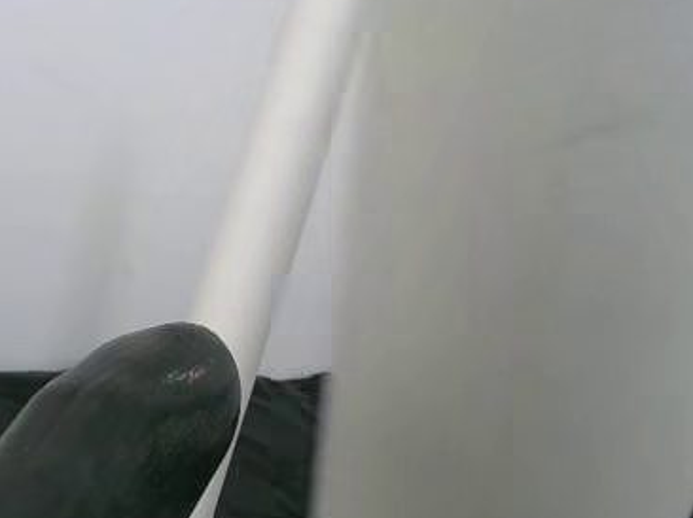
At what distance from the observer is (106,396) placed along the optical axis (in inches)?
2.93

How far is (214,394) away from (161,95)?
47.8 cm

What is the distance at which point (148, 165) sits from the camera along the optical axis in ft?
1.80

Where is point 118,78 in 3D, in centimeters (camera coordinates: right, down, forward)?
(-14.7, -11.8, 52.5)

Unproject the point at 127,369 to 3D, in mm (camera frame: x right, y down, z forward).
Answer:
(-22, 11, 80)

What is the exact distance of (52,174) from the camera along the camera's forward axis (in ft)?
1.75

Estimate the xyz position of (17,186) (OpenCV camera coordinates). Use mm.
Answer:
(-212, -47, 527)

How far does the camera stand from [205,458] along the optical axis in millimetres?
84

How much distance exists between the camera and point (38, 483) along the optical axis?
6.4 cm

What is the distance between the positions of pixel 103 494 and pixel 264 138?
0.711 ft

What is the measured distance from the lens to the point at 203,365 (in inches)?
3.50

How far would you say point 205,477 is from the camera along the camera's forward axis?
3.41 inches

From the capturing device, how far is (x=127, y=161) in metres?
0.55

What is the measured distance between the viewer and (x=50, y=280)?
55.5 centimetres
